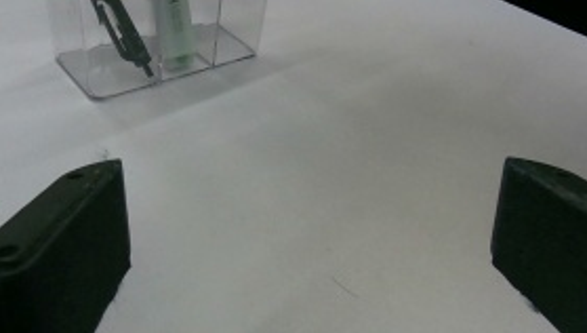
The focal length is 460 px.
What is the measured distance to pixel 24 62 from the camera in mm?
274

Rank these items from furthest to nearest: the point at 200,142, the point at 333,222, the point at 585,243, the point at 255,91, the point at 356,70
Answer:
the point at 356,70 > the point at 255,91 > the point at 200,142 > the point at 333,222 > the point at 585,243

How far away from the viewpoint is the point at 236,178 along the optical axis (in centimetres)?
23.7

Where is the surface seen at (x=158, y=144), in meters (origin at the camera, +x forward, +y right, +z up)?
(0.244, -0.073, 0.012)

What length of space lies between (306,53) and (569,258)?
0.291 metres

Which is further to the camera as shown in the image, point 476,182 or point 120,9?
point 476,182

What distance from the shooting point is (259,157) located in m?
0.253

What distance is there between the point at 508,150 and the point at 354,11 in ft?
0.676

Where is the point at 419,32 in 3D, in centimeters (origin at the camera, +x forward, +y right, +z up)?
(42.8, 11.8, 12.6)

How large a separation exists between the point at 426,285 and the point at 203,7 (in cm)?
19.5

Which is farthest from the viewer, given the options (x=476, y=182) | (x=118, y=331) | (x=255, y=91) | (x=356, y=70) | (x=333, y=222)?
(x=356, y=70)

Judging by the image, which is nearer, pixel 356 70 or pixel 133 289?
pixel 133 289

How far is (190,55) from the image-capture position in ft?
0.934

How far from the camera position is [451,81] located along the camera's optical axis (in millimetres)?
368

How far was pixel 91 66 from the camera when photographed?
0.798 ft

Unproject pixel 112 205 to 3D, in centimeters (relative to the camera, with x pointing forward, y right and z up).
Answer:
(7.8, -3.1, -0.7)

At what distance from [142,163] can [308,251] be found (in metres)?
0.095

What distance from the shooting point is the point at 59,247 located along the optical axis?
6.4 cm

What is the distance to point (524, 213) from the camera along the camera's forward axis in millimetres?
93

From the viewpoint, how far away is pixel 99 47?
0.782 ft

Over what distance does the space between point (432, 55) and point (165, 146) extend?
256 mm

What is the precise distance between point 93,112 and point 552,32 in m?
0.481

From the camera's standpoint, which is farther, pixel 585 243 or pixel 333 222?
pixel 333 222
